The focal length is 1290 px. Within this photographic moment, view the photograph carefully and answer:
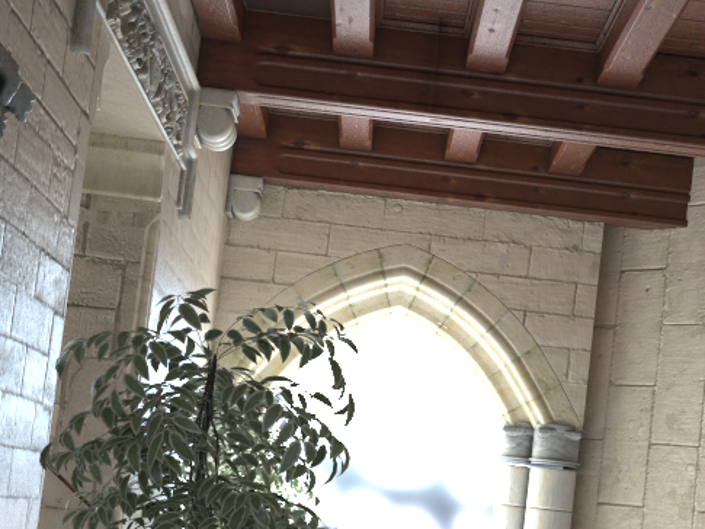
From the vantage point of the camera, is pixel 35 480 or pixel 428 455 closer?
pixel 35 480

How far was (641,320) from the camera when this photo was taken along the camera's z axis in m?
7.29

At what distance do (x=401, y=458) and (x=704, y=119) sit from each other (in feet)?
12.9

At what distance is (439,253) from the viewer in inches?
289

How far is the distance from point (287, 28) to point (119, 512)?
7.43ft

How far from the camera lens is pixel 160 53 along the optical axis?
15.8 feet

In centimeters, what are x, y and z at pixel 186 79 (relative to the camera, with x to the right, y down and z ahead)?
(-69, -76, 552)

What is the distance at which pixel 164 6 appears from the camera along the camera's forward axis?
477cm

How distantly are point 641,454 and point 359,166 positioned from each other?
2.25m

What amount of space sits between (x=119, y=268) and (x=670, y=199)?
3386 mm

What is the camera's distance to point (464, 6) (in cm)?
563

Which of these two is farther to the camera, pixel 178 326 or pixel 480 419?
pixel 480 419

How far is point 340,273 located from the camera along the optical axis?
24.0ft

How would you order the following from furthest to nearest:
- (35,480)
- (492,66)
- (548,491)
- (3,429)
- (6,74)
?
(548,491) → (492,66) → (35,480) → (3,429) → (6,74)

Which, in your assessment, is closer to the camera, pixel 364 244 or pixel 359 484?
pixel 364 244

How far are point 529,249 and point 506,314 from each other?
0.40 metres

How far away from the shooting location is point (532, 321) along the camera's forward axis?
7262mm

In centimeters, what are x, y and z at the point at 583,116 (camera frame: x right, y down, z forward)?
(103, -65, 580)

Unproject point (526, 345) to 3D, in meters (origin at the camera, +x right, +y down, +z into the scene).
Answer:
(0.98, 0.45, 7.24)

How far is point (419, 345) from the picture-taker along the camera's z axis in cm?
913

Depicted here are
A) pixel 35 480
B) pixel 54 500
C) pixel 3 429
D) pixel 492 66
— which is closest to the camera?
pixel 3 429

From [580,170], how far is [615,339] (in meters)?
1.00

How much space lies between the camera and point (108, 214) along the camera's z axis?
530cm
